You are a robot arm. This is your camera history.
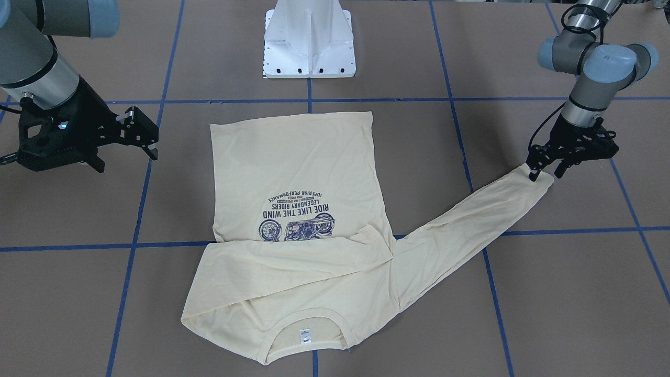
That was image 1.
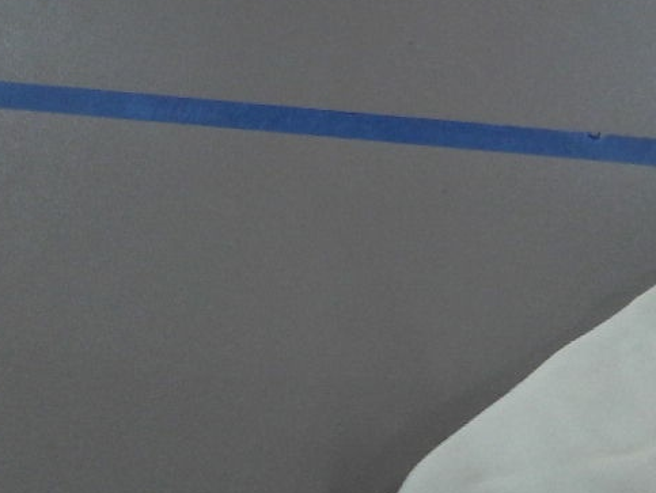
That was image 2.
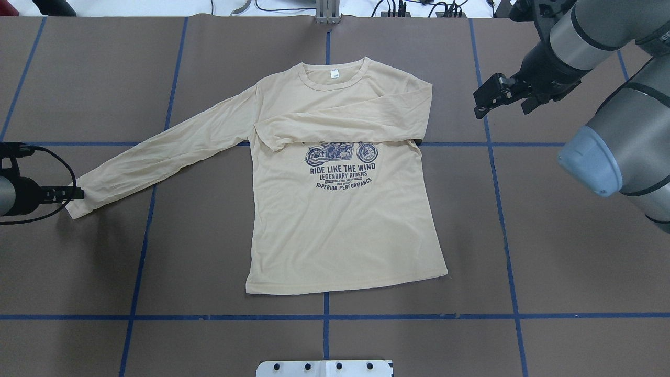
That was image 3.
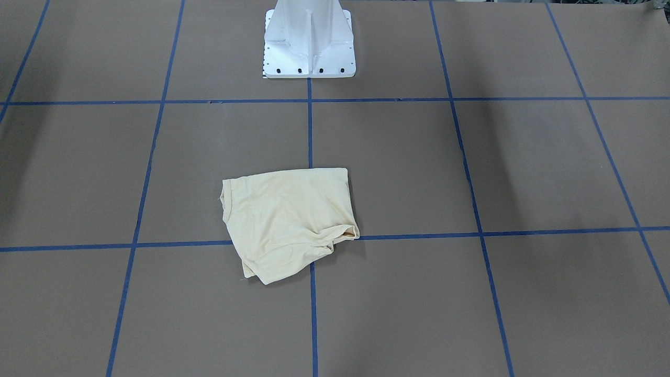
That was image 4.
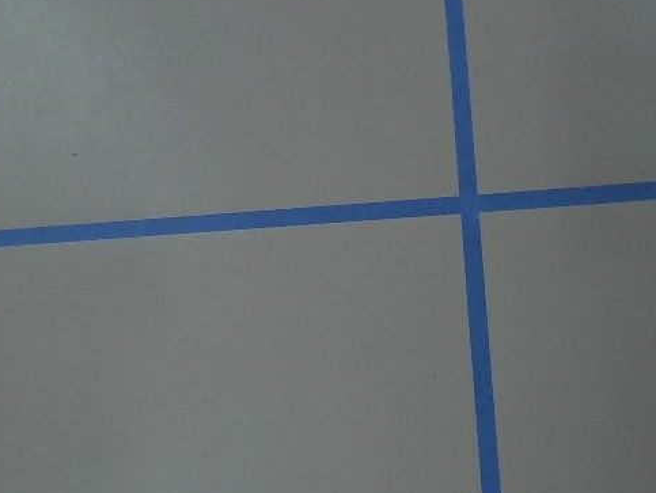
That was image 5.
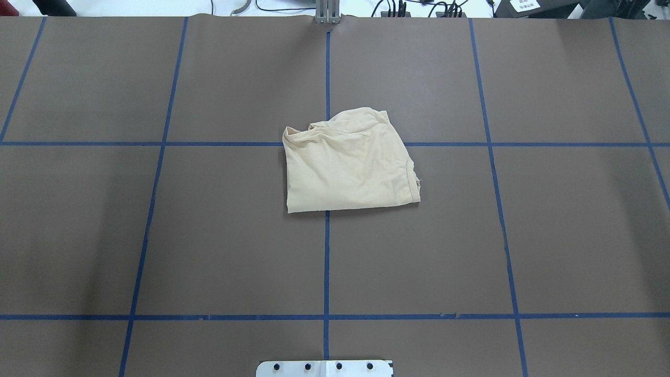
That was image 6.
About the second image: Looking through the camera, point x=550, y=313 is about 18.2cm away.
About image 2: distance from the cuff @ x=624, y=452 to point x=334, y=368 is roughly 8.0cm
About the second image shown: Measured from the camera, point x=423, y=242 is 19.1cm away.
